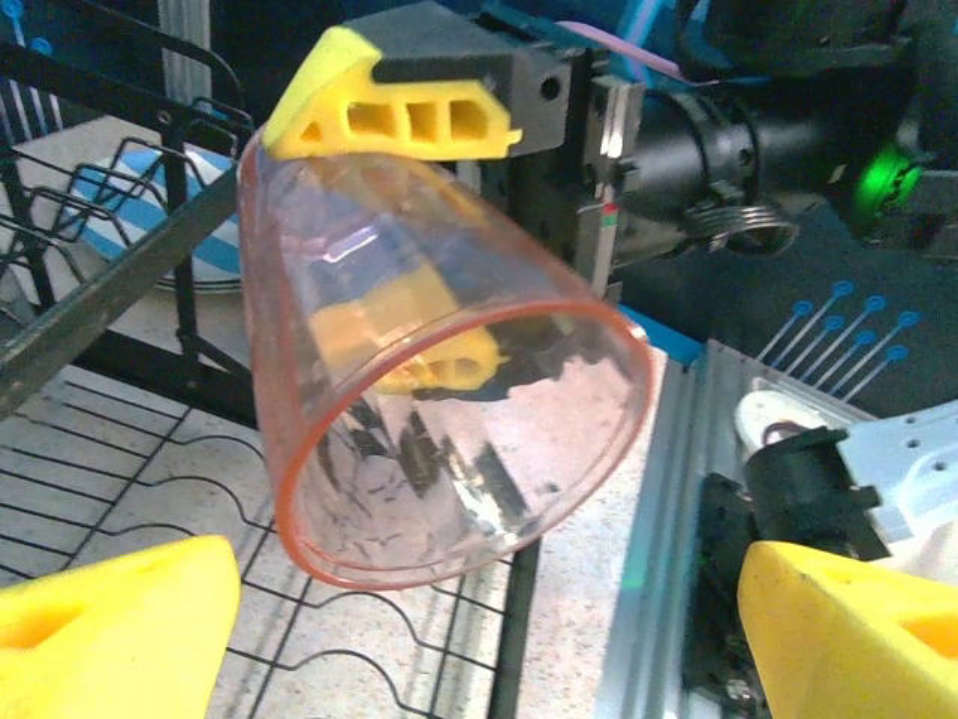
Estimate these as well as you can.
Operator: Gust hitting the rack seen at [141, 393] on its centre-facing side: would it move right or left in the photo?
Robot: Left.
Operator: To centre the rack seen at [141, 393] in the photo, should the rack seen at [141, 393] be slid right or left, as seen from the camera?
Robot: Right.
